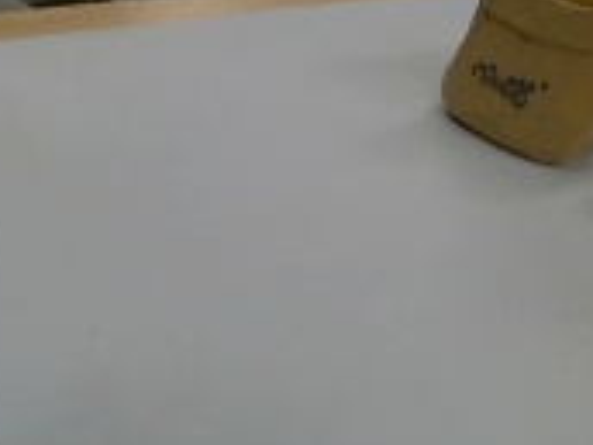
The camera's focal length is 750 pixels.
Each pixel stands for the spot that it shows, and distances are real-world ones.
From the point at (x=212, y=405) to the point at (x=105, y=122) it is 0.179m.
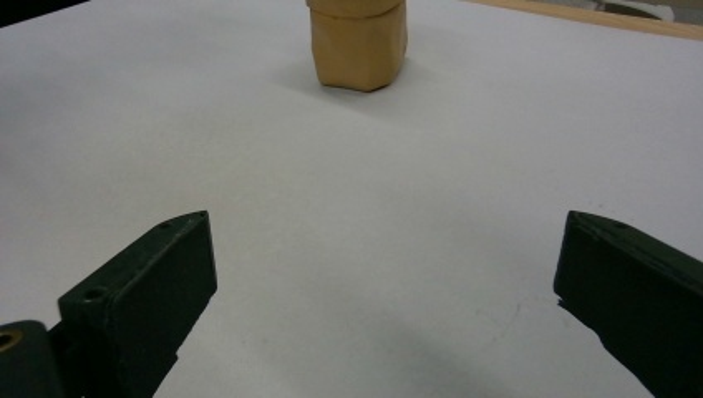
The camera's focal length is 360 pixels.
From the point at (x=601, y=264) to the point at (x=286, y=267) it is 0.127m.
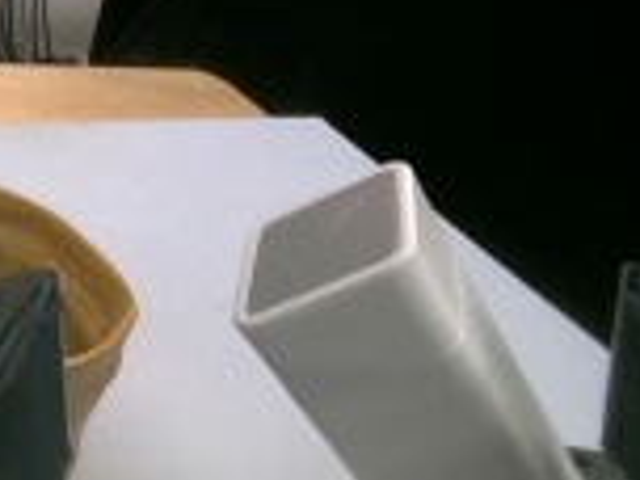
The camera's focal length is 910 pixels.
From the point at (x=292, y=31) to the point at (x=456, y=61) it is 0.345m.
